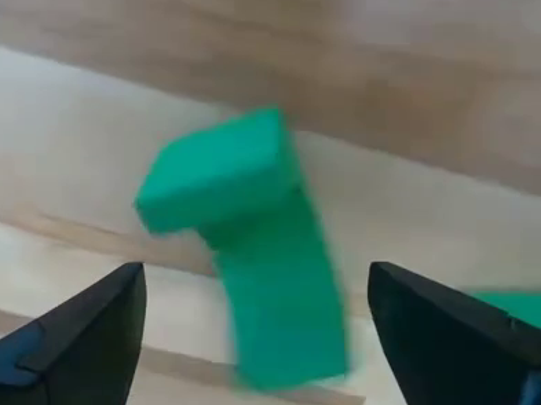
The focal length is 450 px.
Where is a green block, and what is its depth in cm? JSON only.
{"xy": [222, 189], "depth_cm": 9.3}
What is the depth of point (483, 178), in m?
0.12
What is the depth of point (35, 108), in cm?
11.6
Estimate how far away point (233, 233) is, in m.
0.11
